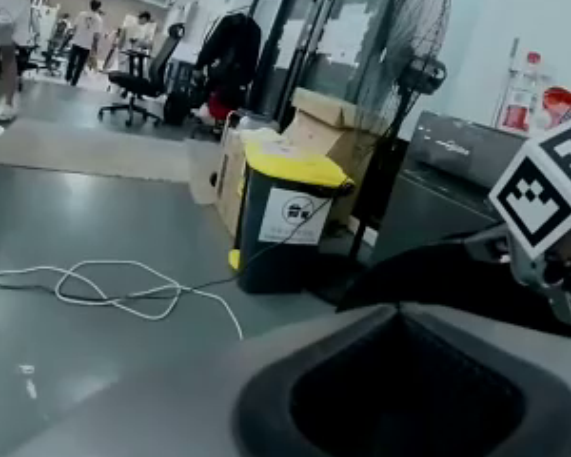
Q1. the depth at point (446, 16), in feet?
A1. That's 4.2 feet.

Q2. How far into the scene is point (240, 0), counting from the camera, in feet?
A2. It's roughly 11.2 feet from the lens.

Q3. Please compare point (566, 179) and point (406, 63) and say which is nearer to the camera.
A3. The closer one is point (566, 179).

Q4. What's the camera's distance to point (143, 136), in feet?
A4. The depth is 9.0 feet.

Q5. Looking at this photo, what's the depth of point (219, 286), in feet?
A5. 4.0 feet.

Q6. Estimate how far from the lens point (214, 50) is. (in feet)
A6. Maybe 9.2 feet.

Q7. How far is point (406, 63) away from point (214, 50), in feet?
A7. I'd say 8.3 feet.

